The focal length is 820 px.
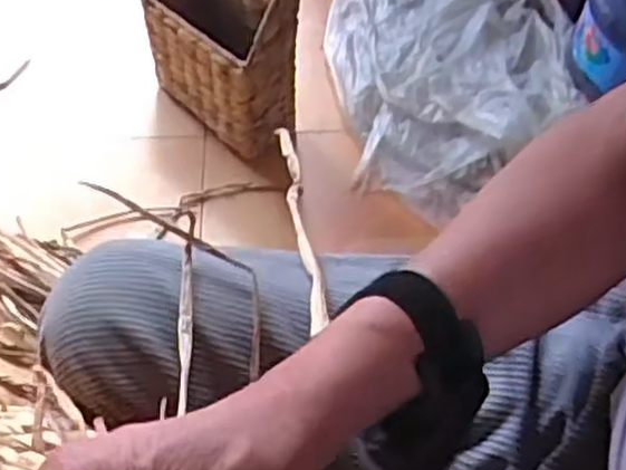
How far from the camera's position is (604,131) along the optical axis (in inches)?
16.64

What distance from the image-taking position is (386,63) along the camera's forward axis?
1220mm

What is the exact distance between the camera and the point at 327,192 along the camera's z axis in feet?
3.876

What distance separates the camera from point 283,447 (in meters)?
0.318

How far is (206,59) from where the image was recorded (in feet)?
3.568

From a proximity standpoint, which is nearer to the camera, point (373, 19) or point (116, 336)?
point (116, 336)

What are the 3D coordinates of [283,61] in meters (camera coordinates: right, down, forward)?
(-0.039, -0.214, 1.027)

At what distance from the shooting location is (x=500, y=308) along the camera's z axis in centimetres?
39.7

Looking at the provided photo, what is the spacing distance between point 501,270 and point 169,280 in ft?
0.678

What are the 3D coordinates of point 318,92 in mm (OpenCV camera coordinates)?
(4, -208, 1219)

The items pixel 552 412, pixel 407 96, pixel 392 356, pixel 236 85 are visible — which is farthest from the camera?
pixel 407 96

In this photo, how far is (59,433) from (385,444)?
19.2 cm

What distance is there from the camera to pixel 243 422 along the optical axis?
324mm

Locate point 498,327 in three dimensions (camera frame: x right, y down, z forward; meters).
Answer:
(0.086, 0.044, 0.399)

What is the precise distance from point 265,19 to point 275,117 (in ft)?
0.567

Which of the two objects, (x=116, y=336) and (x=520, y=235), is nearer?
(x=520, y=235)

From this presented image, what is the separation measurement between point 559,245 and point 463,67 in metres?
0.824

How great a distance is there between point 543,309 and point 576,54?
2.596ft

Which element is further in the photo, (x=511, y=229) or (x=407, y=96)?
(x=407, y=96)

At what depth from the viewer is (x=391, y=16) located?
1.267 m

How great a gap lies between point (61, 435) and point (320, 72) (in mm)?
858

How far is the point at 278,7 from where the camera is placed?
100.4 cm

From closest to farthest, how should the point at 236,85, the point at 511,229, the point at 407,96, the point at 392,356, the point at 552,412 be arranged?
the point at 392,356
the point at 511,229
the point at 552,412
the point at 236,85
the point at 407,96
